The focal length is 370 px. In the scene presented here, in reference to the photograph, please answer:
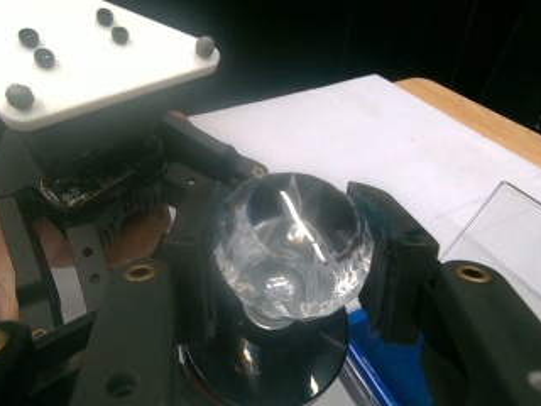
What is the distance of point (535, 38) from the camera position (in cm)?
123.1

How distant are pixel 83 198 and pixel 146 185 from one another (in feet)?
0.08

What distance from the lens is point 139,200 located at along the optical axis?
0.465 feet

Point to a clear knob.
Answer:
(293, 246)

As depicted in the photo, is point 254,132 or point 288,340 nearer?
point 288,340

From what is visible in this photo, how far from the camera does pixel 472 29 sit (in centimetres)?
129.0

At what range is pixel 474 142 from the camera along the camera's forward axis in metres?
0.43

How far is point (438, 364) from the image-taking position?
6.9 centimetres

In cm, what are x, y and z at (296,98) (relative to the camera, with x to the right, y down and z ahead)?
(3.6, -14.4, 51.0)

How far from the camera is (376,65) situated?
53.38 inches

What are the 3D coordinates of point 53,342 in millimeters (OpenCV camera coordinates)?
(-37, 24, 61)

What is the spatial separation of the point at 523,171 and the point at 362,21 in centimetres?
97.2

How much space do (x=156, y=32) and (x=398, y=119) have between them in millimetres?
425

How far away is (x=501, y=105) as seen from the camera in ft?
4.53

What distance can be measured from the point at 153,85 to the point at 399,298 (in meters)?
0.08

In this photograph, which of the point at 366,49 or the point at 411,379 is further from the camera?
the point at 366,49

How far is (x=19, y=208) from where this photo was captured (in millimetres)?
122

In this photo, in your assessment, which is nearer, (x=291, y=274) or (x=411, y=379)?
(x=291, y=274)
